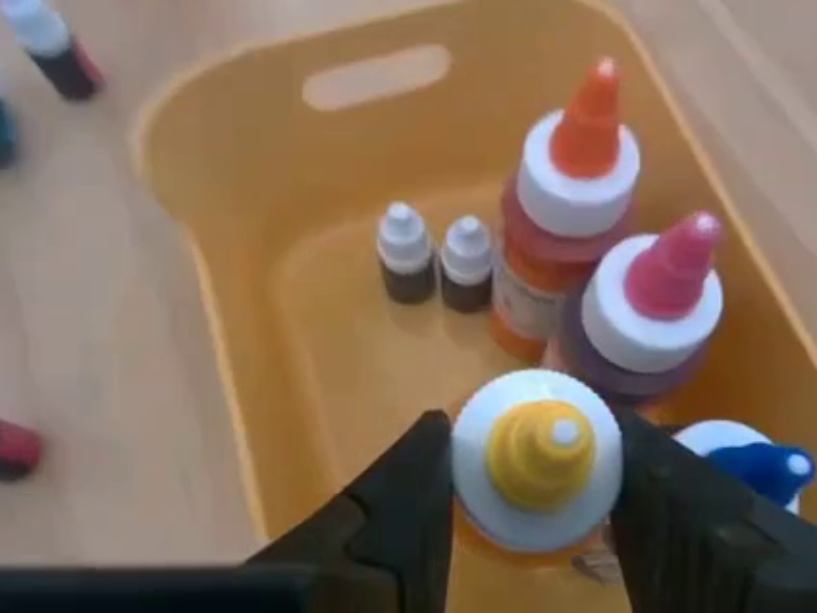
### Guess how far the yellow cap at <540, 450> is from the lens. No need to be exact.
It's 3 in away.

